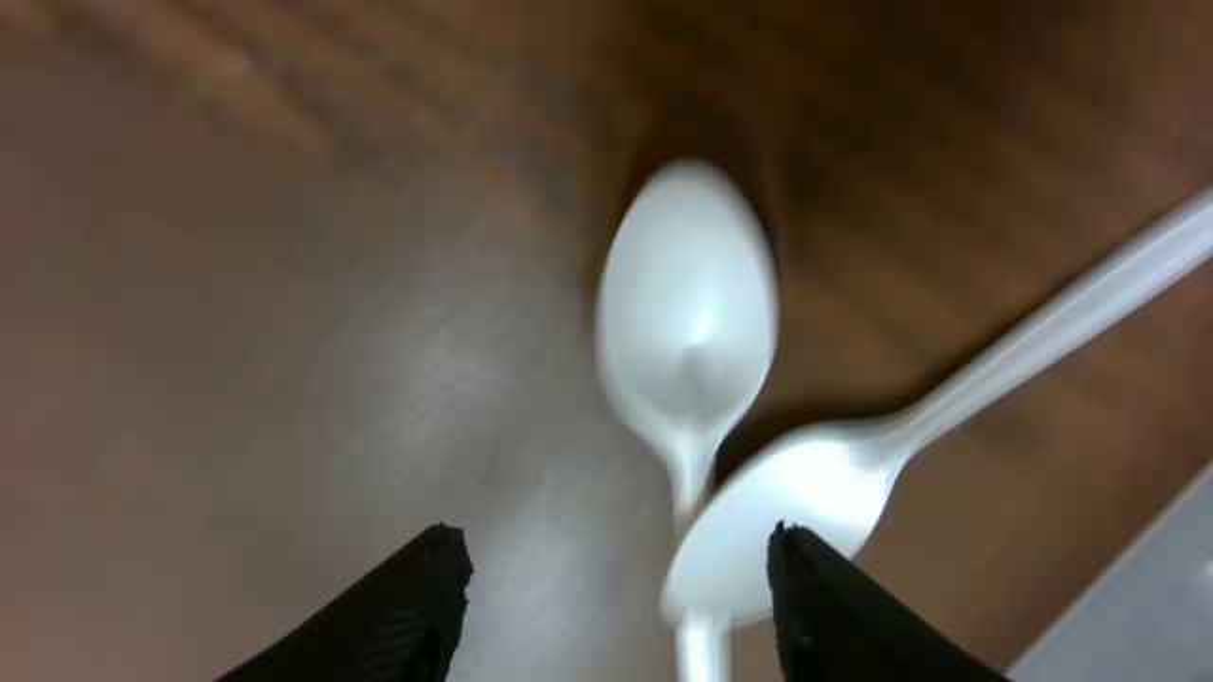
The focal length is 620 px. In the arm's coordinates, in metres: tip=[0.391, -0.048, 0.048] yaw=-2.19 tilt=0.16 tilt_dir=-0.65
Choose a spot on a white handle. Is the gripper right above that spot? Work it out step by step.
White handle: pixel (1160, 256)
Going straight down, the gripper lands at: (606, 410)
Gap right in the image ≈ 0.123 m
Gap up in the image ≈ 0.041 m
Image right, in the arm's axes = (cos(yaw), sin(yaw)) = (cos(-2.19), sin(-2.19)) = (-0.580, -0.814)
Image up, in the arm's axes = (-sin(yaw), cos(yaw)) = (0.814, -0.580)
Move = gap right · image right + gap up · image up = 0.123 · (-0.580, -0.814) + 0.041 · (0.814, -0.580) = (-0.038, -0.124) m
Goal = tip + move = (0.391, -0.048) + (-0.038, -0.124) = (0.353, -0.172) m
Length of the move = √((-0.038)² + (-0.124)²) = 0.130 m
Lined up (within 0.02 m)? 0.130 ≥ 0.02, so no
